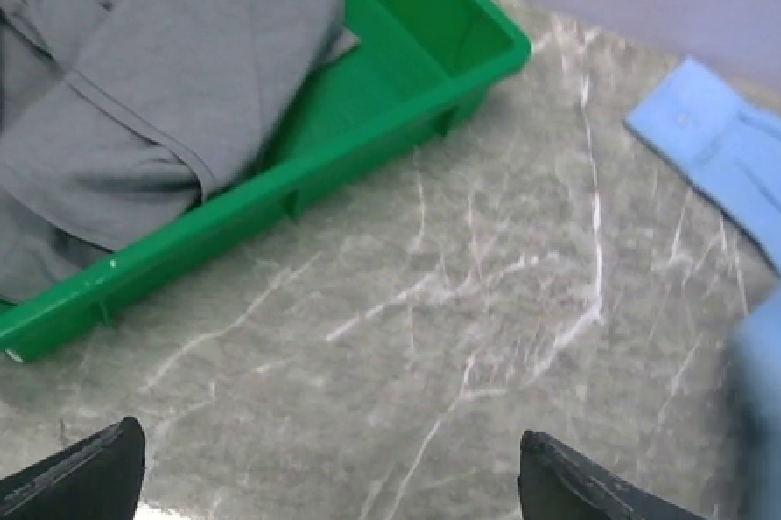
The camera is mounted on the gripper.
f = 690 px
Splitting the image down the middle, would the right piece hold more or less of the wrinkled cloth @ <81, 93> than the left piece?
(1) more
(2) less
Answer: (2) less
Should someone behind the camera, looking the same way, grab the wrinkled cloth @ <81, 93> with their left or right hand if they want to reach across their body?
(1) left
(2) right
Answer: (2) right
